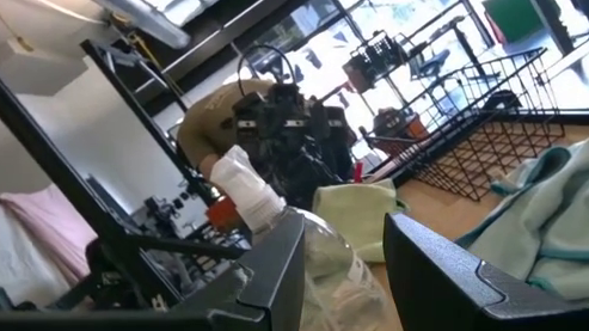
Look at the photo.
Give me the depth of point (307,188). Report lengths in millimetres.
754 mm

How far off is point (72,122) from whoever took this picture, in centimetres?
387.7 cm

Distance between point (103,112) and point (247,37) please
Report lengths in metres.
1.925 m

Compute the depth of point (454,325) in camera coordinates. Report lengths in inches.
2.6 in

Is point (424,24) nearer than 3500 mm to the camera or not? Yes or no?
No

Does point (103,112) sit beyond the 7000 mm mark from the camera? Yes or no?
No

